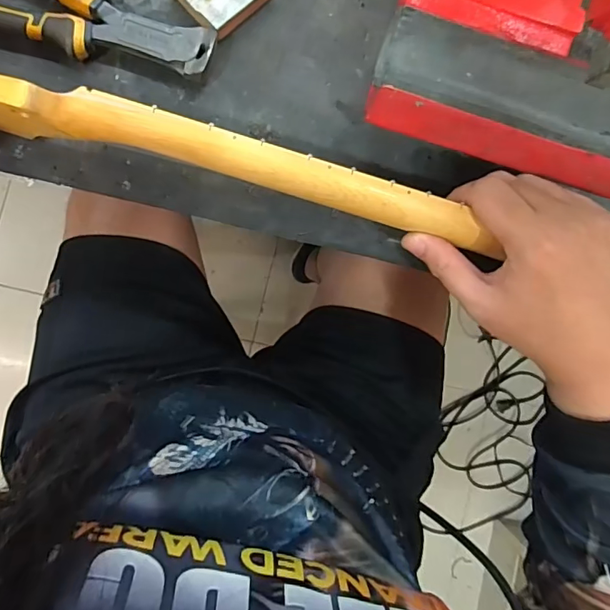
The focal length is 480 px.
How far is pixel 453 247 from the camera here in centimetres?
31.9

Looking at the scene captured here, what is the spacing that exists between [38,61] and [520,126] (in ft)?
1.077

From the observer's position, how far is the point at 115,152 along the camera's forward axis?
32.7 cm

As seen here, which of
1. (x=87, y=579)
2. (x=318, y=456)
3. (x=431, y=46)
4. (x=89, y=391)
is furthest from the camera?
(x=89, y=391)

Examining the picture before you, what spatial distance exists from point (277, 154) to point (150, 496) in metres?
0.234

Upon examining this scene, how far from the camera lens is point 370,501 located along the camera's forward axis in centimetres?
42.8

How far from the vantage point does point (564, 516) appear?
0.361 meters

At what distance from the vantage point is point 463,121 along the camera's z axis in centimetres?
28.8

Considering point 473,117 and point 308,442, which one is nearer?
point 473,117

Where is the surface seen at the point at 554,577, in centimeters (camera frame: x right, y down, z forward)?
(17.4, 18.4, 37.9)

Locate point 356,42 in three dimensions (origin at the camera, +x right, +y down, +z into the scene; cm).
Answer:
(4.0, -20.6, 34.2)

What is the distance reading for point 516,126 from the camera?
0.291 m

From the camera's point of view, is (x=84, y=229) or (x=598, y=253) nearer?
(x=598, y=253)

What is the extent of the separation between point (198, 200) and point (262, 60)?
117 millimetres

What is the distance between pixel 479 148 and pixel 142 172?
235 mm

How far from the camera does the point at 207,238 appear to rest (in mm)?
1064

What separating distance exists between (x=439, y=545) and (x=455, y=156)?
1.157 metres

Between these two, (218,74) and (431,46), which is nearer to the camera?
(431,46)

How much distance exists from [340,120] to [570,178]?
0.164 meters

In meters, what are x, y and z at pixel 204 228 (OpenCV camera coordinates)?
(-0.227, -0.182, 1.057)

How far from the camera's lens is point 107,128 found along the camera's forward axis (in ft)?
0.872

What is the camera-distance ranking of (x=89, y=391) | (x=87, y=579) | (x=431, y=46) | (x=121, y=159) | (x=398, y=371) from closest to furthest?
(x=87, y=579)
(x=431, y=46)
(x=121, y=159)
(x=89, y=391)
(x=398, y=371)

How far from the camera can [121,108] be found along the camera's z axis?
0.858ft
